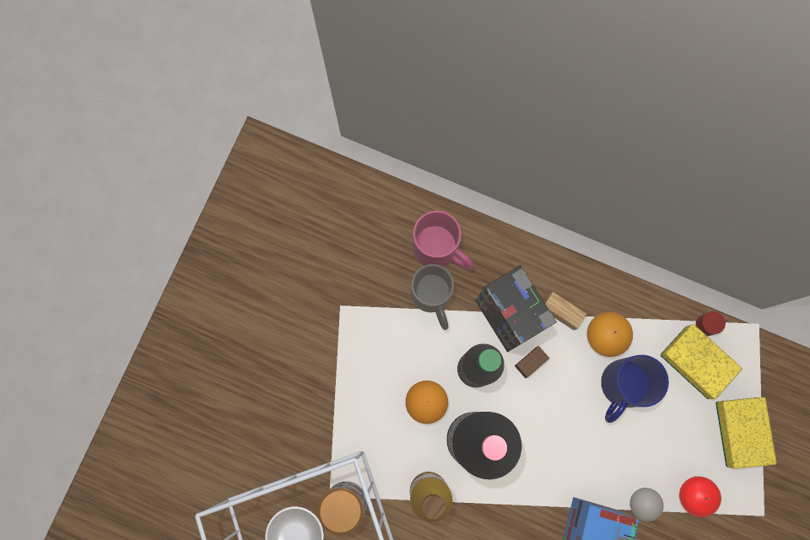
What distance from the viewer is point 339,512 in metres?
1.20

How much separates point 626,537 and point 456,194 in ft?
4.03

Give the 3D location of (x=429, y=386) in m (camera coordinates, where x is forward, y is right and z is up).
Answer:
(1.294, 0.039, -0.181)

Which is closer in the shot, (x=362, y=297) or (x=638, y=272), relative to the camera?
(x=362, y=297)

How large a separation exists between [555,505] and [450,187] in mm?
1122

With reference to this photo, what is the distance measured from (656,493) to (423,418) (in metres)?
0.38

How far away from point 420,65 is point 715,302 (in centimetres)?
110.4

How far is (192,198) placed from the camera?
2256 millimetres

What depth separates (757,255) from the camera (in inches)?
72.33

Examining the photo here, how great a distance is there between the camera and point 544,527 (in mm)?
1312

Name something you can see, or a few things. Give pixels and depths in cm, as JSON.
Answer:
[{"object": "box", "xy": [514, 309], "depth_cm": 120.9}, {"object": "mug", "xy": [439, 240], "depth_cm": 138.5}]

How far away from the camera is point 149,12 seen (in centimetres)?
234.7

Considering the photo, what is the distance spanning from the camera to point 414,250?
134.0 centimetres

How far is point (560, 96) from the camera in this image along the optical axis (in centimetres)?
148.6

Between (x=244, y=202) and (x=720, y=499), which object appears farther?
(x=244, y=202)

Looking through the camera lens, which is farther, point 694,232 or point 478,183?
point 478,183

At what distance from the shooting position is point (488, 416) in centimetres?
110.0

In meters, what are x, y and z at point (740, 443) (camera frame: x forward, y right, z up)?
(1.299, 0.521, -0.270)
